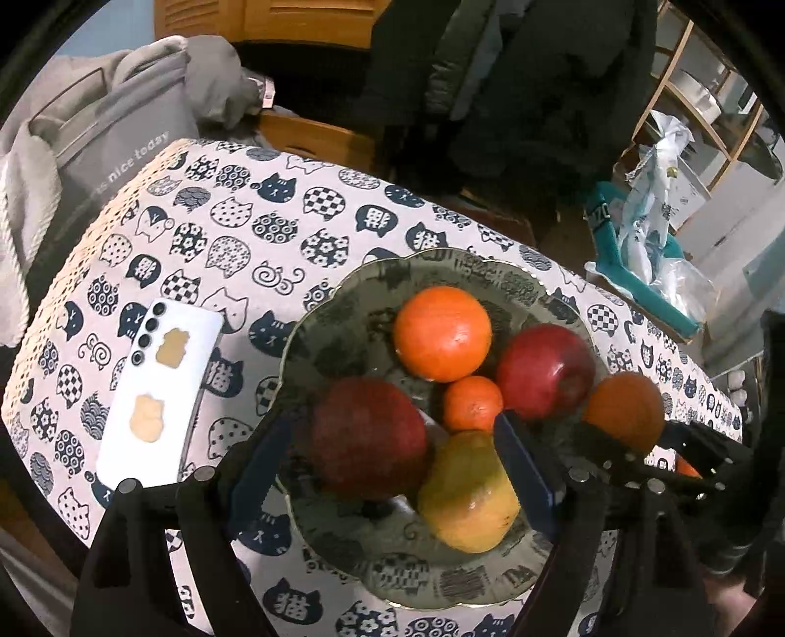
Measure the width of the large orange at (442, 326) from the image. (Unit: centimeters) Answer in a sentence.
The breadth of the large orange at (442, 326) is about 6.6 centimeters.

Which one is more distant from the lens: the yellow pear or the large orange at (442, 326)? Answer in a sentence.
Comparing how far the yellow pear and the large orange at (442, 326) are from the camera, the farther is the large orange.

how far away is the dark patterned bowl from the camera in this shot
(Unit: centimeters) Tell me briefly.
The dark patterned bowl sits 16.6 centimeters from the camera.

